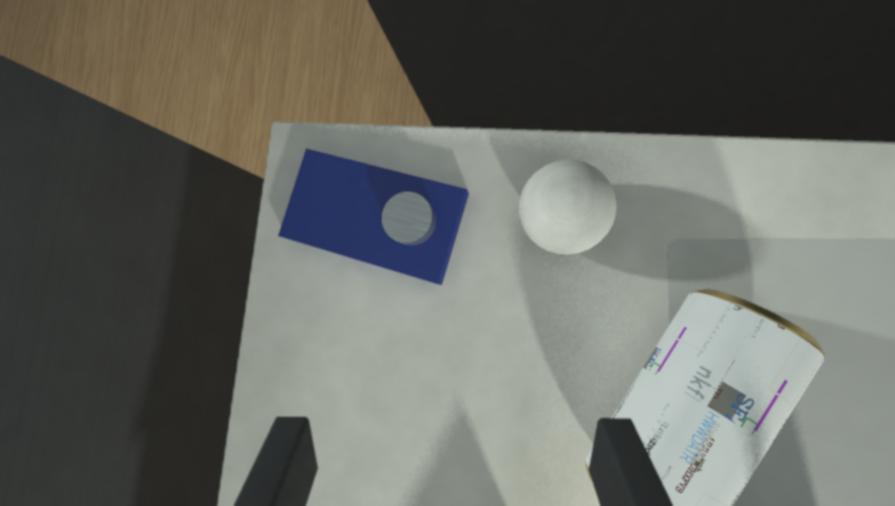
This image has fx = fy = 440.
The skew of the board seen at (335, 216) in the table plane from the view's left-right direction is 17 degrees.
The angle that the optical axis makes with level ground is 78 degrees.
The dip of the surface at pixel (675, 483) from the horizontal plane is 8 degrees.
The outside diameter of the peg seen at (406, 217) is 0.033 metres.
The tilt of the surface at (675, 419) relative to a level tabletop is 33 degrees.
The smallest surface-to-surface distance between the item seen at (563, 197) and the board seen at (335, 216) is 0.039 metres.
